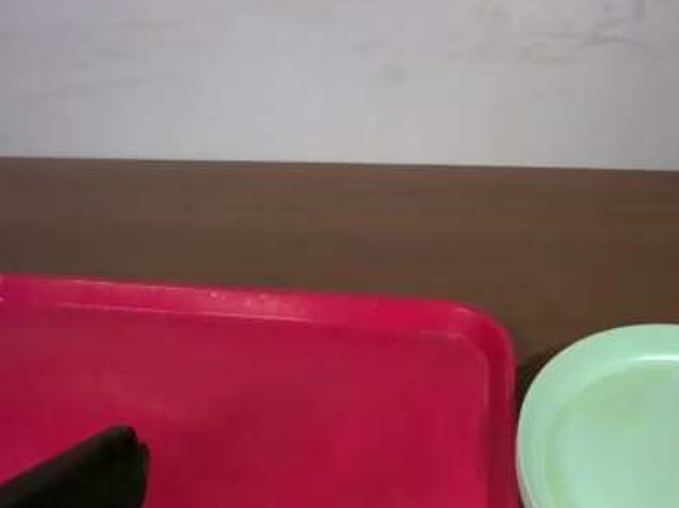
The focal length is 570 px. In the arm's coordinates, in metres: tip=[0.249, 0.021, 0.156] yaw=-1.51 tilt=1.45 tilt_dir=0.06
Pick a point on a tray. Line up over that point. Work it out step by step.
Tray: pixel (316, 406)
Where the gripper would land: below the picture
Gap right in the picture ≈ -0.060 m
Gap up in the picture ≈ 0.168 m
Picture right, in the arm's axes = (cos(yaw), sin(yaw)) = (cos(-1.51), sin(-1.51)) = (0.061, -0.998)
Picture up, in the arm's axes = (-sin(yaw), cos(yaw)) = (0.998, 0.061)
Move = gap right × picture right + gap up × picture up = -0.060 × (0.061, -0.998) + 0.168 × (0.998, 0.061) = (0.164, 0.070) m
Target = tip + move = (0.249, 0.021) + (0.164, 0.070) = (0.413, 0.091) m
Distance to move = √(0.164² + 0.070²) = 0.178 m
Already lined up (within 0.02 m)? 0.178 ≥ 0.02, so no
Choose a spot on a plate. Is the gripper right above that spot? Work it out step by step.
Plate: pixel (653, 383)
Where the gripper would land: below the picture
Gap right in the picture ≈ 0.132 m
Gap up in the picture ≈ 0.175 m
Picture right, in the arm's axes = (cos(yaw), sin(yaw)) = (cos(-1.51), sin(-1.51)) = (0.061, -0.998)
Picture up, in the arm's axes = (-sin(yaw), cos(yaw)) = (0.998, 0.061)
Move = gap right × picture right + gap up × picture up = 0.132 × (0.061, -0.998) + 0.175 × (0.998, 0.061) = (0.183, -0.121) m
Target = tip + move = (0.249, 0.021) + (0.183, -0.121) = (0.432, -0.100) m
Distance to move = √(0.183² + (-0.121)²) = 0.219 m
Lined up (within 0.02 m)? 0.219 ≥ 0.02, so no
